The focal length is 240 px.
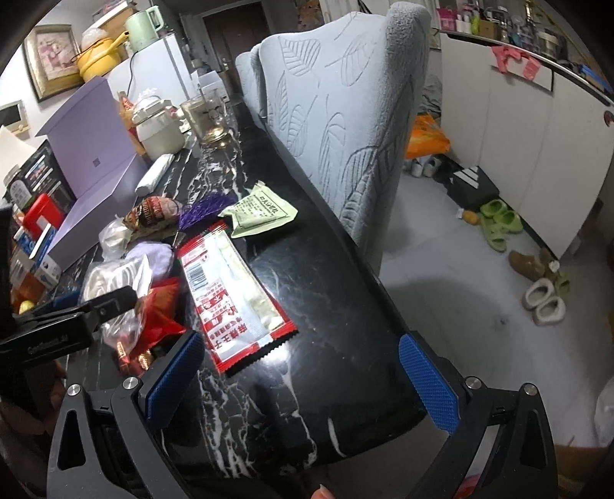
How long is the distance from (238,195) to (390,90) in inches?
7.89

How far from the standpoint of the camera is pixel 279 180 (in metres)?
0.267

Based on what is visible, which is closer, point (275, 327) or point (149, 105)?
point (275, 327)

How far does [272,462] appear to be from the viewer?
100 mm

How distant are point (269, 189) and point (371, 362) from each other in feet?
0.633

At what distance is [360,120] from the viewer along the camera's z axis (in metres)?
0.203

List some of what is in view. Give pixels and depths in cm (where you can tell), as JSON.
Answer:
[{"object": "jar", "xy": [159, 131], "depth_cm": 38.6}, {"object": "purple tassel", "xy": [203, 207], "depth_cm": 23.2}, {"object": "green sachet", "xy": [261, 211], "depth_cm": 22.1}, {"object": "rose bag", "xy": [115, 276], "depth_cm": 16.2}, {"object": "glass", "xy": [207, 119]}]

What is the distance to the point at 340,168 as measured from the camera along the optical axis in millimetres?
264

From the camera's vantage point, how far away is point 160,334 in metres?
0.143

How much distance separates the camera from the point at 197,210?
9.03 inches

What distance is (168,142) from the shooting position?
0.417 m

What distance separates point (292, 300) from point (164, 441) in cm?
14.7

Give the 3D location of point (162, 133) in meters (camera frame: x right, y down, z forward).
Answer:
(-0.304, -0.282, 0.394)

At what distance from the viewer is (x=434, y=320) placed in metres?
0.805

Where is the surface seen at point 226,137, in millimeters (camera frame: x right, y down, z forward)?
(-158, -258, 426)

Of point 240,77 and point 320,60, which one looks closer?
point 320,60

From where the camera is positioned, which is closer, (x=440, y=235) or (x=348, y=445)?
(x=348, y=445)

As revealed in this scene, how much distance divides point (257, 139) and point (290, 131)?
0.251ft
